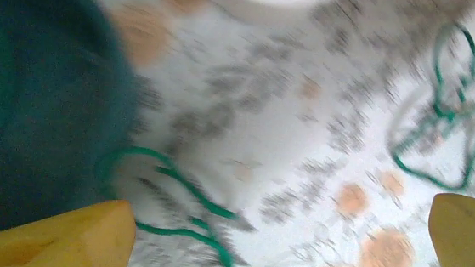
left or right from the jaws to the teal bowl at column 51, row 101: Left
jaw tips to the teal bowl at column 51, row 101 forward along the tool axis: 9.3cm
